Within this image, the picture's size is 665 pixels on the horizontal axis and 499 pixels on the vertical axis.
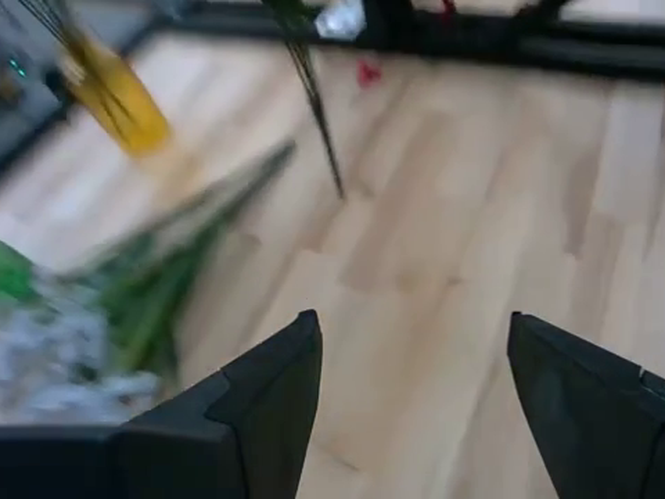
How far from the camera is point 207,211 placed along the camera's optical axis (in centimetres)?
44.5

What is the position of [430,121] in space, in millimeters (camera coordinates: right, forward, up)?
(100, 450, 130)

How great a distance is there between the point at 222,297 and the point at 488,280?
0.725 feet

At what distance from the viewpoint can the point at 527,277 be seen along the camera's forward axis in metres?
0.332

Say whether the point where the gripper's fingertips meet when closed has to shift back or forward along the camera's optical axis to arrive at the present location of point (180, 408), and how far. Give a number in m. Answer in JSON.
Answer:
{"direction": "back", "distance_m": 0.044}

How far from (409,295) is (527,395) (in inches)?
10.17

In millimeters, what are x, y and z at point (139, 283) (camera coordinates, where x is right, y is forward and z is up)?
(-155, 379, -28)

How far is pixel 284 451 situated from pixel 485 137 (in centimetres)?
40.3

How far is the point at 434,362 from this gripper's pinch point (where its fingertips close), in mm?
222

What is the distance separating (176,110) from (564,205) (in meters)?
0.453

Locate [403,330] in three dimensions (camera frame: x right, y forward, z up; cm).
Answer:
(5.4, 33.4, -6.1)

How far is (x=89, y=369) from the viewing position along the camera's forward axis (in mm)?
328

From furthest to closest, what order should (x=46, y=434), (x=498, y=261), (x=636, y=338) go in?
(x=498, y=261) → (x=636, y=338) → (x=46, y=434)

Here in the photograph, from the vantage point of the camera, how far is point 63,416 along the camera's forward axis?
1.017 feet

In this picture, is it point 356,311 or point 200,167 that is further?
point 200,167

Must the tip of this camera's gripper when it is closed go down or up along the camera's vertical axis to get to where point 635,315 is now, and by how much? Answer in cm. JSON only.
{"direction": "down", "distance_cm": 2.7}

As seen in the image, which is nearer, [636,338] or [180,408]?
[180,408]

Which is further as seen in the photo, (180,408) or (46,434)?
(180,408)

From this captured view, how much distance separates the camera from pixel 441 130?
1.440ft

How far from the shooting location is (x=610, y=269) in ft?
1.043

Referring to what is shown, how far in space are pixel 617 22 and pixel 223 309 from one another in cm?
48.6

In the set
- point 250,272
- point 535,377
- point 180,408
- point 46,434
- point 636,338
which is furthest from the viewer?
point 250,272

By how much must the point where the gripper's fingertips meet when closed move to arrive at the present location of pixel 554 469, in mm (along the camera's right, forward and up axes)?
(21, -27, -22)

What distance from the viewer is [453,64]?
19.35 inches

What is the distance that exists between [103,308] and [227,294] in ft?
0.304

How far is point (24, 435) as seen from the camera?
0.121 feet

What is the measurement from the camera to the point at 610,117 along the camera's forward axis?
39.8 centimetres
